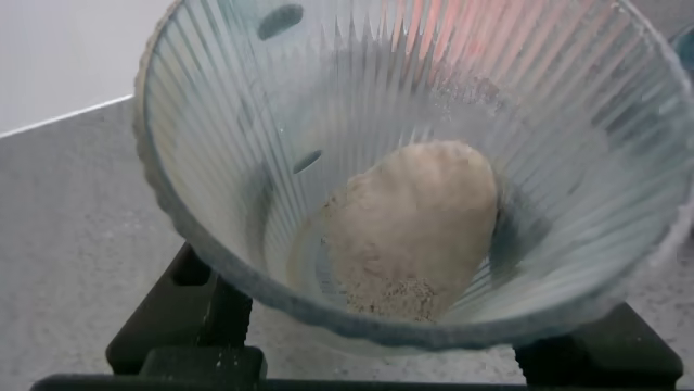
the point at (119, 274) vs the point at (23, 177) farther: The point at (23, 177)
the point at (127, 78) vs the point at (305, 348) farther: The point at (127, 78)
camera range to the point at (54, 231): 38.4 cm
